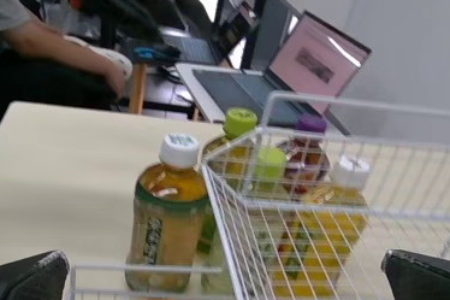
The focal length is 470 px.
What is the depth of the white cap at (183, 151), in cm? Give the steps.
Physical span: about 2.9 cm
Opposite edges: (160, 151), (199, 151)
Apparent span = 199 - 160 = 39 px
Depth = focal length * physical span / apparent span = 470 * 2.9 / 39 = 34.9 cm
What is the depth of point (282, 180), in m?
0.356
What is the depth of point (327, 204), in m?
0.383
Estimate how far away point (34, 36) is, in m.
1.091
